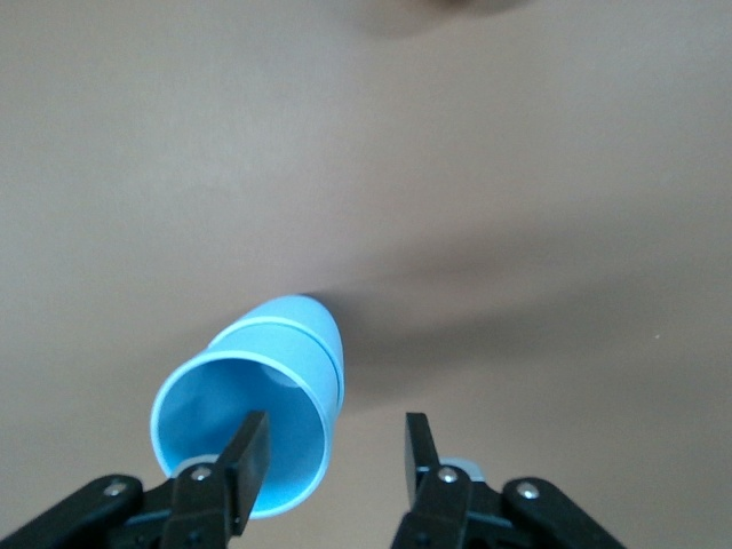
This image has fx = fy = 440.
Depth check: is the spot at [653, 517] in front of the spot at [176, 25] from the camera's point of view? No
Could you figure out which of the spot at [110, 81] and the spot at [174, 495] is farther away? spot at [110, 81]
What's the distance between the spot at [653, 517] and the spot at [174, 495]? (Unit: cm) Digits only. 42
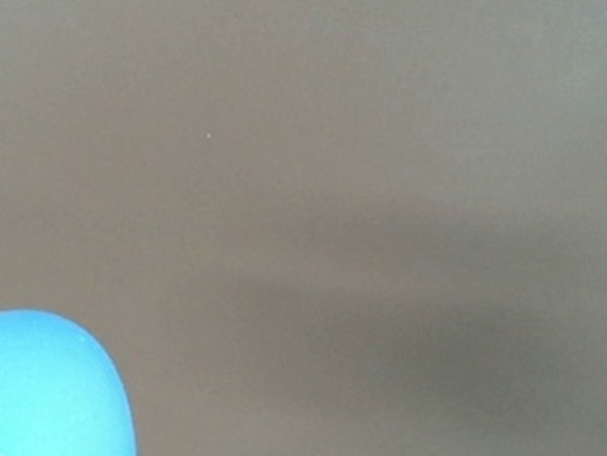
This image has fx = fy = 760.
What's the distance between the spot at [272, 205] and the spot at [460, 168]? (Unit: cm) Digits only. 13
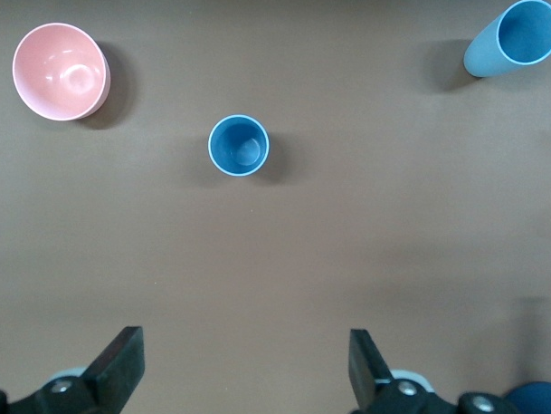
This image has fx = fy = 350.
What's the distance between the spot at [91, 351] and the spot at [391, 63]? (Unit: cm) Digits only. 69
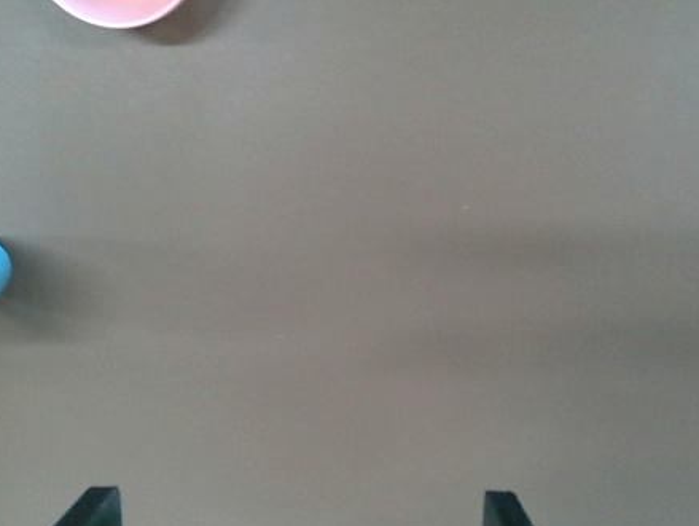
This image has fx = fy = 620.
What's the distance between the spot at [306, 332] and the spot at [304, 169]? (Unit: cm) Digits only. 15
